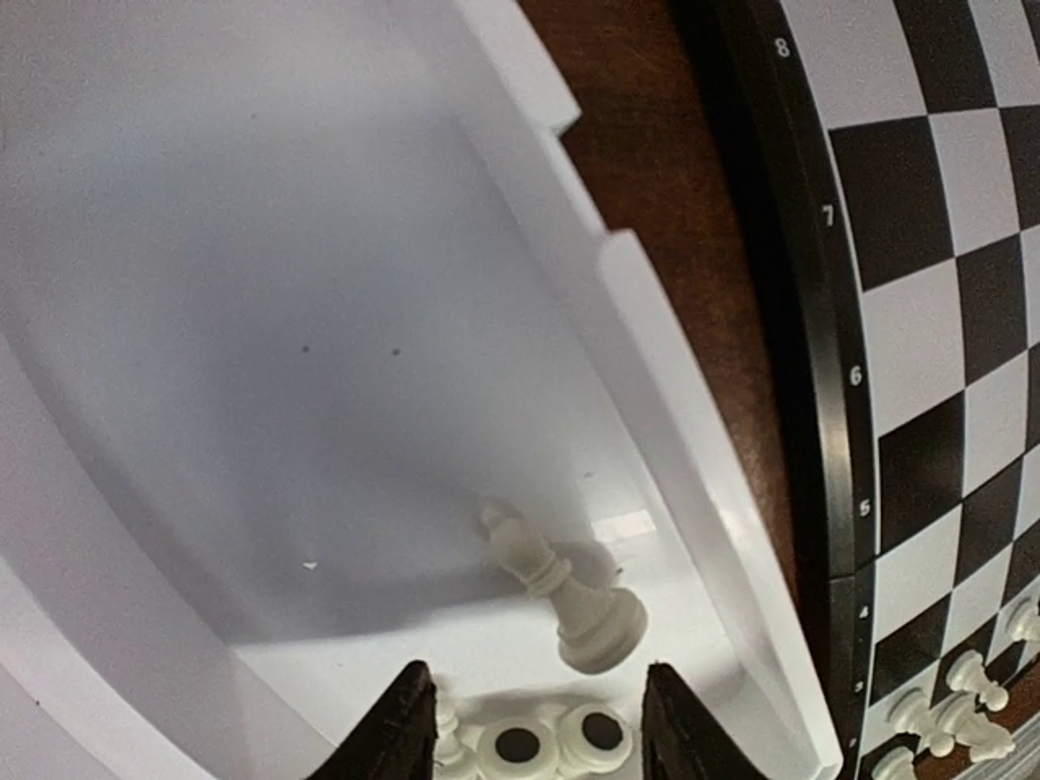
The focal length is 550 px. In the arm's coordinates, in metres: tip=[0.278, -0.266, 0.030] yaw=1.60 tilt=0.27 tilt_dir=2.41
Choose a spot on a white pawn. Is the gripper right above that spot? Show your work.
White pawn: at (602, 632)
Where the gripper would land: (524, 633)
Error right in the picture ≈ 0.013 m
Error up in the picture ≈ 0.009 m
Picture right, in the arm's axes = (cos(yaw), sin(yaw)) = (cos(1.60), sin(1.60)) = (-0.029, 1.000)
Picture up, in the arm's axes = (-sin(yaw), cos(yaw)) = (-1.000, -0.029)
Move = error right × picture right + error up × picture up = 0.013 × (-0.029, 1.000) + 0.009 × (-1.000, -0.029) = (-0.009, 0.013) m
Goal = tip + move = (0.278, -0.266) + (-0.009, 0.013) = (0.269, -0.253) m
Distance to move = √((-0.009)² + 0.013²) = 0.016 m
Lined up (within 0.02 m)? 0.016 < 0.02, so yes
